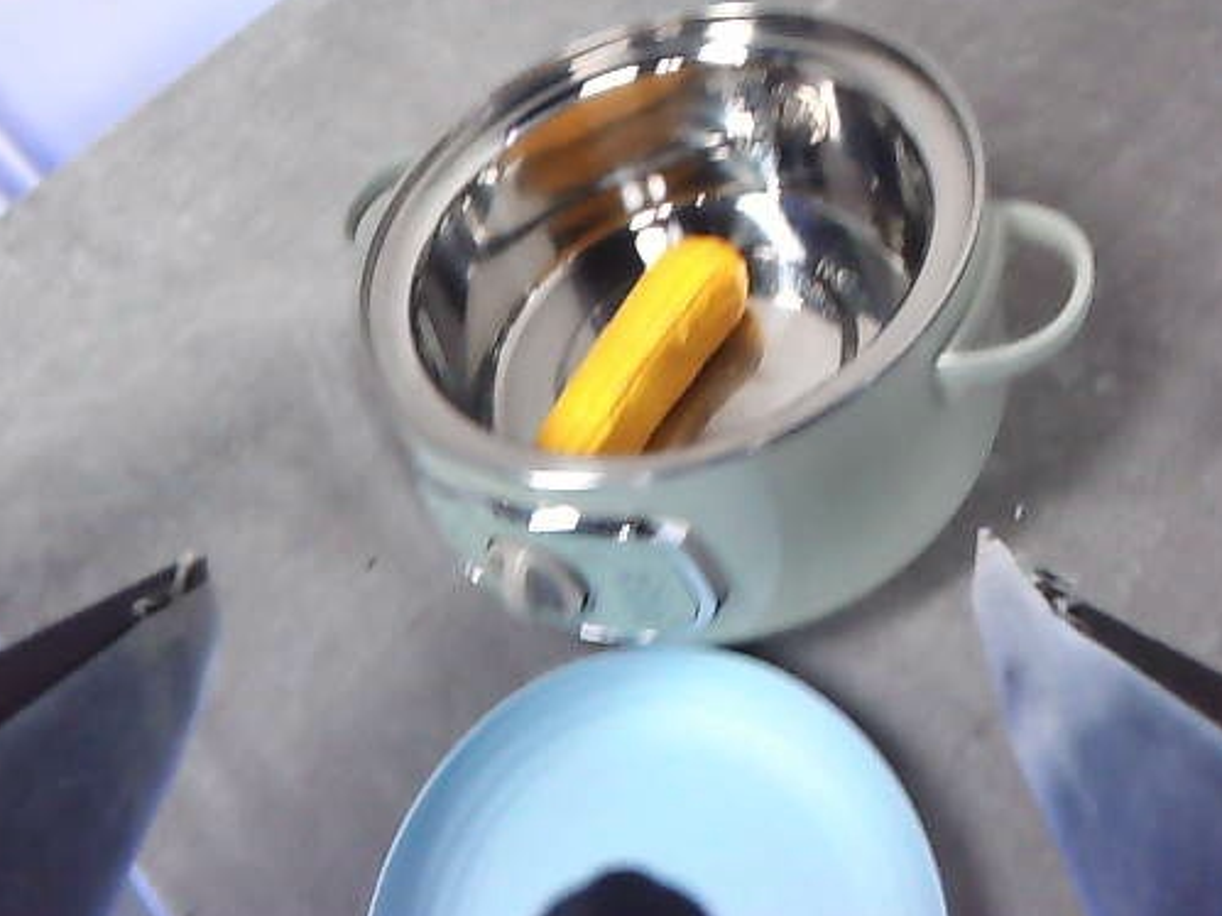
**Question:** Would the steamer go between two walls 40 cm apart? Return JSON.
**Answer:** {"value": true}

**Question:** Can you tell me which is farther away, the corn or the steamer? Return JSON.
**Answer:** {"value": "corn"}

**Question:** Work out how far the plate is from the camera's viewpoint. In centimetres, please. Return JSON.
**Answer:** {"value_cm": 40.2}

